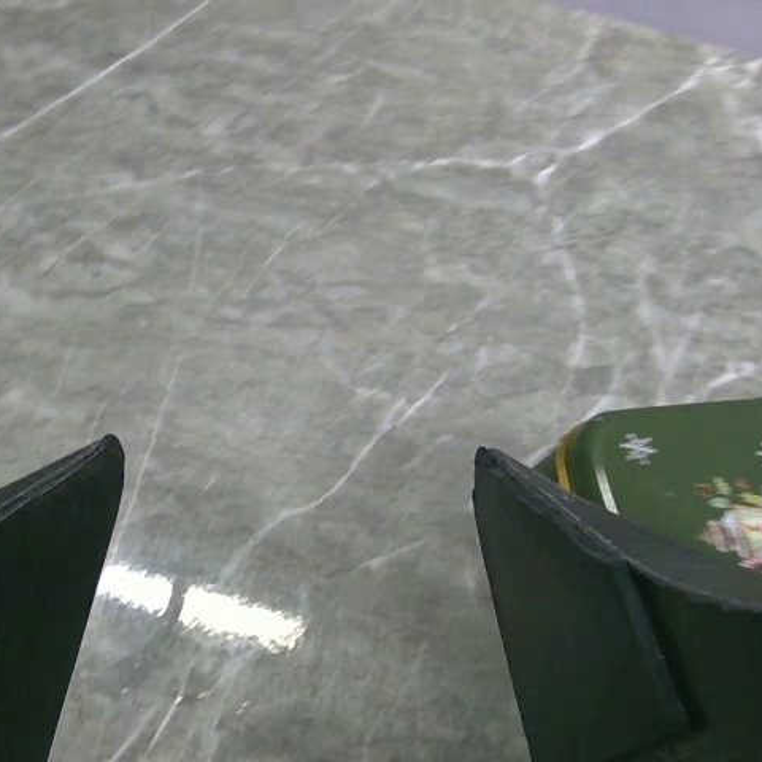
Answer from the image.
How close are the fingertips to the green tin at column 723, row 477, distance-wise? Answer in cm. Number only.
12.6
